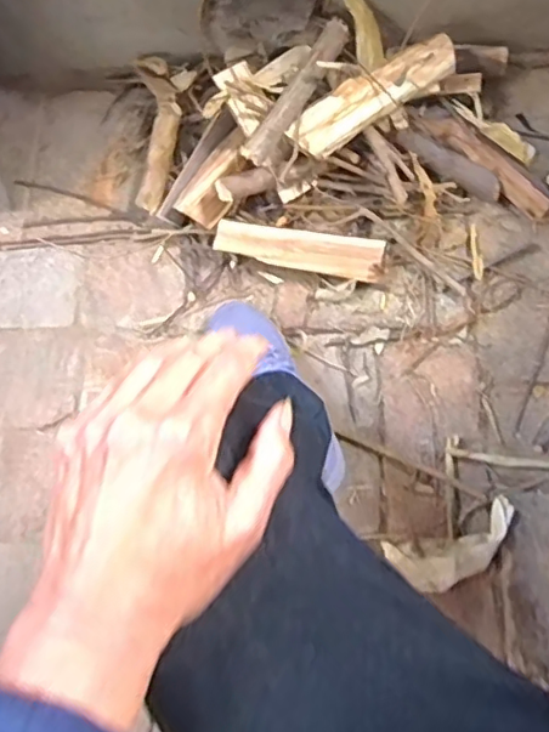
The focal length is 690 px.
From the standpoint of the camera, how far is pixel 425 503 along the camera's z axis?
0.776m

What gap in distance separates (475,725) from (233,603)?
0.457 feet

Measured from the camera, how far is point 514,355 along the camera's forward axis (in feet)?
2.620

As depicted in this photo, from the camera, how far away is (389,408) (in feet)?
2.620

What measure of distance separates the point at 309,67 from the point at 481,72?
231mm

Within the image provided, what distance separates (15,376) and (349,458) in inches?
15.58

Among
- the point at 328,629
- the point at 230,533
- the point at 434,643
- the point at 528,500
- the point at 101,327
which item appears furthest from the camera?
the point at 101,327

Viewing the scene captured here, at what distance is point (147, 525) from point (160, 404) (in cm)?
4.7

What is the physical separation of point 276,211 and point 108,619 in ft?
2.096

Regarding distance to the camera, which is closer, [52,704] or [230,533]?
[52,704]

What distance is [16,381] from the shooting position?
83.9 centimetres

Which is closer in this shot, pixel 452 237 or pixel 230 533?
pixel 230 533

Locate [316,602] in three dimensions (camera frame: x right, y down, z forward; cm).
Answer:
(2.0, 10.1, 33.1)

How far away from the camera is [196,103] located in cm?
88.2

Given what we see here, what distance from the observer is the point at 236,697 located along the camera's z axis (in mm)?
315

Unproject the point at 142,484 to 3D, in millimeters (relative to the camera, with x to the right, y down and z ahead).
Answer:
(-50, 43, 286)

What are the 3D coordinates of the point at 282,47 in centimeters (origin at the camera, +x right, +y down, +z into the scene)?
(1.0, -39.5, 80.1)

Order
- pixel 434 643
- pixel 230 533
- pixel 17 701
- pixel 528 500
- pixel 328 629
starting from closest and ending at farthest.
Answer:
pixel 17 701 < pixel 230 533 < pixel 328 629 < pixel 434 643 < pixel 528 500

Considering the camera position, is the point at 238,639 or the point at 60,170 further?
the point at 60,170

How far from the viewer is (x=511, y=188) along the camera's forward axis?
2.650ft

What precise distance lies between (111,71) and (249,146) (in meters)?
0.279

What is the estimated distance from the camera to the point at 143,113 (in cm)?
90.4

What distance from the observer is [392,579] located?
0.384 m
